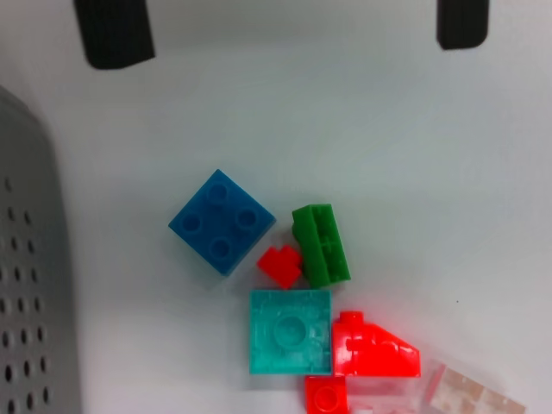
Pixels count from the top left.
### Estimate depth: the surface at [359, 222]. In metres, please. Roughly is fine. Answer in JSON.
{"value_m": 0.21}

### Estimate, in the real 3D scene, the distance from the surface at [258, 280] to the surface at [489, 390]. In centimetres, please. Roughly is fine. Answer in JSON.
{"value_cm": 9}

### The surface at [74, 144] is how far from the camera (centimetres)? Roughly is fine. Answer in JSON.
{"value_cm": 23}

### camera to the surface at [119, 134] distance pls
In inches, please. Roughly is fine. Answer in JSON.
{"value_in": 9}

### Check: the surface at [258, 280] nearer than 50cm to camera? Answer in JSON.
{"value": true}

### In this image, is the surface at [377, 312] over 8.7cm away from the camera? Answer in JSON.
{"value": true}

